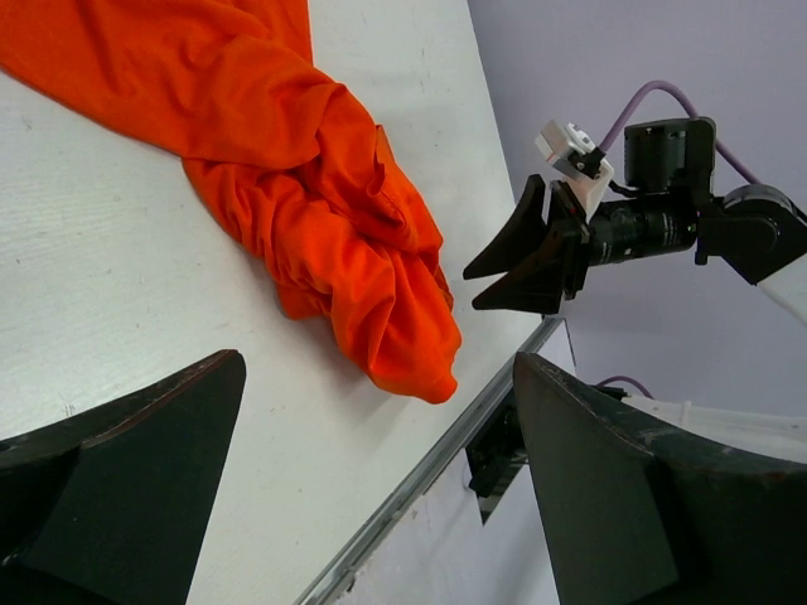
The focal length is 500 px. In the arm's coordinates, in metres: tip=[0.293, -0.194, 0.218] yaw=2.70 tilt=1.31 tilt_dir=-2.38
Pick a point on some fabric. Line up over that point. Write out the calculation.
Fabric: at (211, 81)
Where the gripper would land: (91, 388)
Offset right in the picture: about 0.032 m
Offset up in the picture: about 0.199 m
Picture right, in the arm's axes = (cos(yaw), sin(yaw)) = (cos(2.70), sin(2.70)) = (-0.904, 0.427)
Picture up, in the arm's axes = (-sin(yaw), cos(yaw)) = (-0.427, -0.904)
Move = offset right * picture right + offset up * picture up = 0.032 * (-0.904, 0.427) + 0.199 * (-0.427, -0.904) = (-0.114, -0.166) m
Target = tip + move = (0.293, -0.194) + (-0.114, -0.166) = (0.179, -0.360) m
Length of the move = sqrt((-0.114)^2 + (-0.166)^2) = 0.201 m
Lined up to begin with (within 0.02 m)? 0.201 >= 0.02, so no
